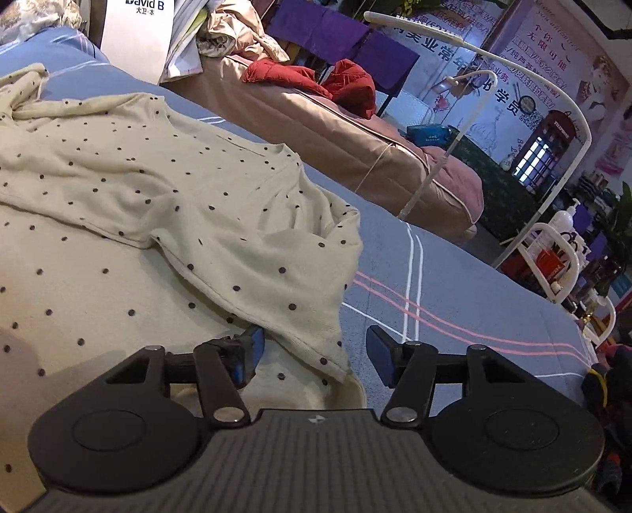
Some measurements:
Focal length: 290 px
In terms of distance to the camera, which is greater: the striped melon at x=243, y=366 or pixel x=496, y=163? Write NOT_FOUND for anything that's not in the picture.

NOT_FOUND

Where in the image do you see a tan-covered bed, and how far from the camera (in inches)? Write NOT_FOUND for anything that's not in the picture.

x=354, y=145, 36.5 inches

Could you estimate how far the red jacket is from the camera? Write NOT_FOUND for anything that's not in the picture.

40.3 inches

